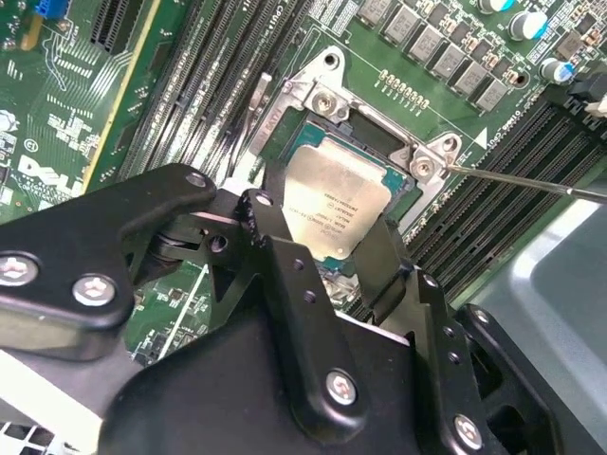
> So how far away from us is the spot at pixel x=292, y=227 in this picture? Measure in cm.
around 15.4 cm
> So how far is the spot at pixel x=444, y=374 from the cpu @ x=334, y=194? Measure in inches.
around 3.3 in
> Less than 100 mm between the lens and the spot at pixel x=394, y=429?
yep
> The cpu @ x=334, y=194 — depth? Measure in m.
around 0.149 m
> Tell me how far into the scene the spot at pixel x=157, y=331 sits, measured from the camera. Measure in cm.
around 19.6 cm
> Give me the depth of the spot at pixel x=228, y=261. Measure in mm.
around 108 mm
